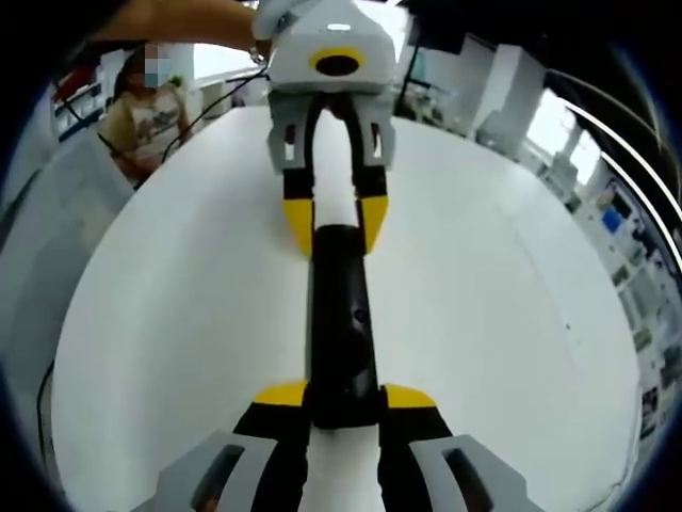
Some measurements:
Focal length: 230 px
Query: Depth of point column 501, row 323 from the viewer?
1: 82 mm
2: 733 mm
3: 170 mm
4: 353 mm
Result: 3
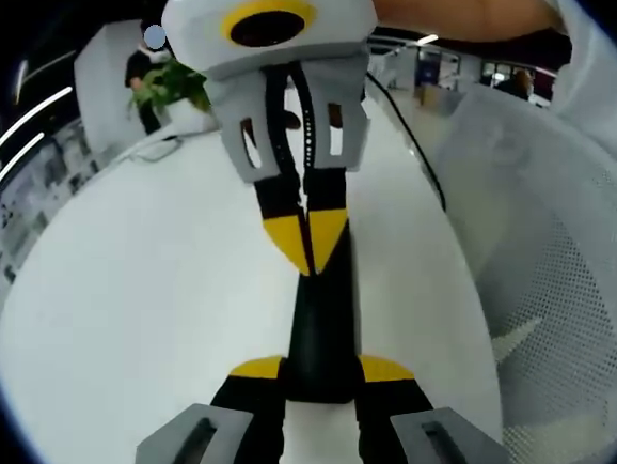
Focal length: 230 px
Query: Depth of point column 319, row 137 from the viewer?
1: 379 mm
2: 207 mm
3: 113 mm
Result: 3
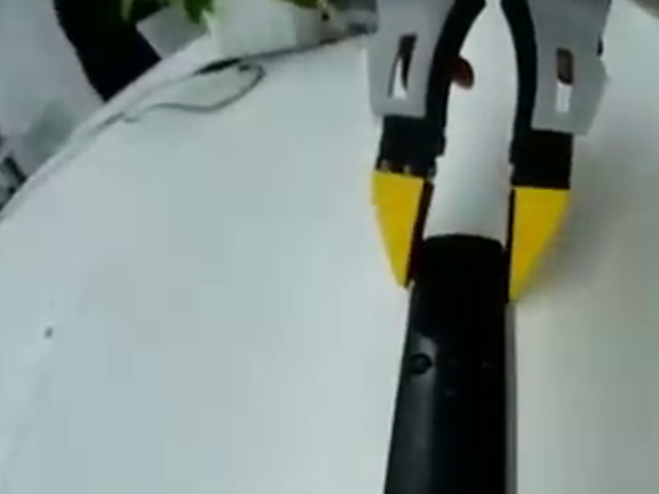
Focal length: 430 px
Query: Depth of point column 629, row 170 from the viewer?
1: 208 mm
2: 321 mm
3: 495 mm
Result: 1
